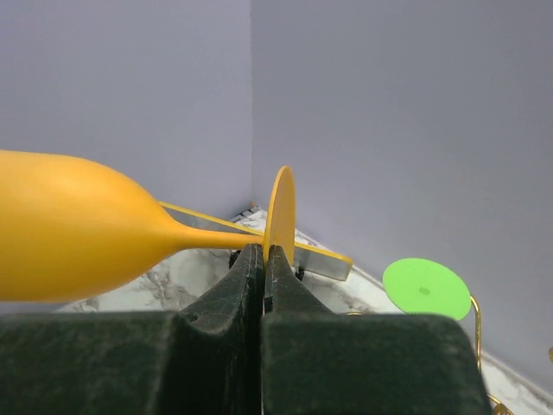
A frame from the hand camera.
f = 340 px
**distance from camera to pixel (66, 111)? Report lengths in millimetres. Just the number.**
547

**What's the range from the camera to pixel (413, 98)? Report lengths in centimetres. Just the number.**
55.0

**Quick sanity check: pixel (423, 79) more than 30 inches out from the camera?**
no

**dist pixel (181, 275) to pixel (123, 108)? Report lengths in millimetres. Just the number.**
363

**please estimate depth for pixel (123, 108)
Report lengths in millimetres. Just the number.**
612

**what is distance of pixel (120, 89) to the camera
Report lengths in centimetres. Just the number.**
59.4

